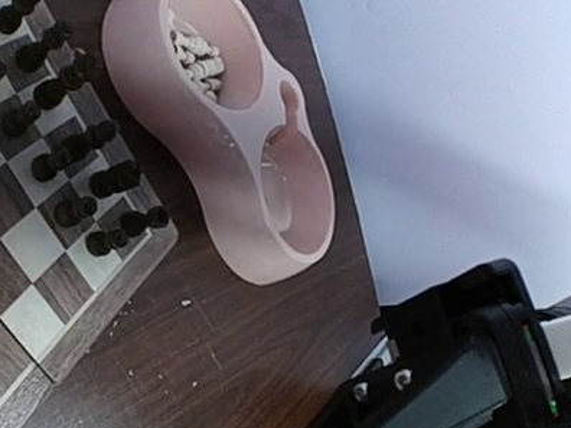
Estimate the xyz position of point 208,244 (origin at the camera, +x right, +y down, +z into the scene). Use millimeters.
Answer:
(-65, 25, 404)

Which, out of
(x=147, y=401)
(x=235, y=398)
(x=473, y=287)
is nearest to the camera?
(x=473, y=287)

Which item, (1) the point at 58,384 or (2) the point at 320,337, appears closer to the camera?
(1) the point at 58,384

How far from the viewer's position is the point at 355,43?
70.2 centimetres

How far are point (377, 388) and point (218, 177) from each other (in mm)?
277

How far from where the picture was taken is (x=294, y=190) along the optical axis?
0.50m

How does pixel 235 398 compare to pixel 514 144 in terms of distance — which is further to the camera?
pixel 514 144

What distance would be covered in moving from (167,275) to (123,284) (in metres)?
0.07

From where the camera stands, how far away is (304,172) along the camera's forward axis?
0.50 meters

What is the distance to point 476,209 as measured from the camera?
2.165 ft

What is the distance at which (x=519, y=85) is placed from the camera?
1.966 ft

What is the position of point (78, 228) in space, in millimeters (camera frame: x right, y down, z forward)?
(-121, 7, 268)

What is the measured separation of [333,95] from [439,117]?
6.51 inches

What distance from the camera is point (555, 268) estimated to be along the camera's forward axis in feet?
2.02

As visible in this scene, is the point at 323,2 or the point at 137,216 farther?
the point at 323,2

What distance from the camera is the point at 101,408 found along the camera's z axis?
0.924ft

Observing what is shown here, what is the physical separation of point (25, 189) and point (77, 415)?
0.14m

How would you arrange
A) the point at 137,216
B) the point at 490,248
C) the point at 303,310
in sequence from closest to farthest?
1. the point at 137,216
2. the point at 303,310
3. the point at 490,248

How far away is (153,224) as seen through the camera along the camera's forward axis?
286mm

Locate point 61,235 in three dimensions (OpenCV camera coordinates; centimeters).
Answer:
(-12.8, 1.1, 25.7)

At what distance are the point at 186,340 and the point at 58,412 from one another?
0.12 metres

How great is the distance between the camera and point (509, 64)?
1.970ft

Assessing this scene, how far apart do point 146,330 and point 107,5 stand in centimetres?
25.6
